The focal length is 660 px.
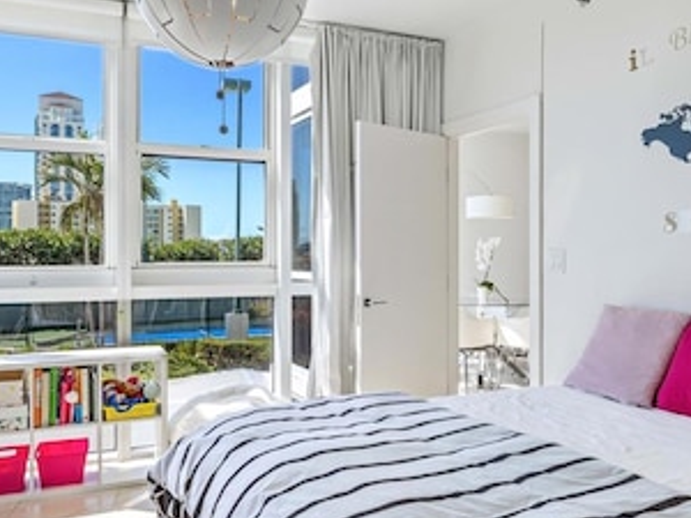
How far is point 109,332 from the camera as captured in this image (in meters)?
3.86

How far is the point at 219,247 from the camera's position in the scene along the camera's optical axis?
415 cm

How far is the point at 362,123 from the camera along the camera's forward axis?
156 inches

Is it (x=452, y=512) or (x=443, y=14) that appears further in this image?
(x=443, y=14)

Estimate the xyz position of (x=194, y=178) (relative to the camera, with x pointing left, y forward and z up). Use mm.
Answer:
(932, 4071, 493)

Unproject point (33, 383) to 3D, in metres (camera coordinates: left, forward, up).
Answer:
(1.59, 3.33, -0.64)

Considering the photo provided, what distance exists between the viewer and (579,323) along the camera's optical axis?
3373mm

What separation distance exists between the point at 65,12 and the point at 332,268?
2.09 m

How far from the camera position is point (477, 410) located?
242 centimetres

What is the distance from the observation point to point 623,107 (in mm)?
3129

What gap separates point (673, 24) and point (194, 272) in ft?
9.31

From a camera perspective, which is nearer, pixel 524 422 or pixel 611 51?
pixel 524 422

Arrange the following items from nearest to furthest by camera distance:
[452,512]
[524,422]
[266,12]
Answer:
[452,512] → [266,12] → [524,422]

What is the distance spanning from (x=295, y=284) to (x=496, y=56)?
1837 millimetres

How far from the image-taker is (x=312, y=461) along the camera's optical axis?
1.72 metres

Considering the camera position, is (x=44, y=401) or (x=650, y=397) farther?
(x=44, y=401)

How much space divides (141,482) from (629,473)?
2640 millimetres

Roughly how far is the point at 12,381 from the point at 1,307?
52cm

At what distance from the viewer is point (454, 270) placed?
435cm

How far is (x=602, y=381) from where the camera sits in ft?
9.10

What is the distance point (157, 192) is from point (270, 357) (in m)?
1.27

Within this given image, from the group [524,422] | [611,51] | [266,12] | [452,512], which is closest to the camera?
[452,512]

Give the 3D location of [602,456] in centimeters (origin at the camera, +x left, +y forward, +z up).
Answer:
(-73, 192, -57)
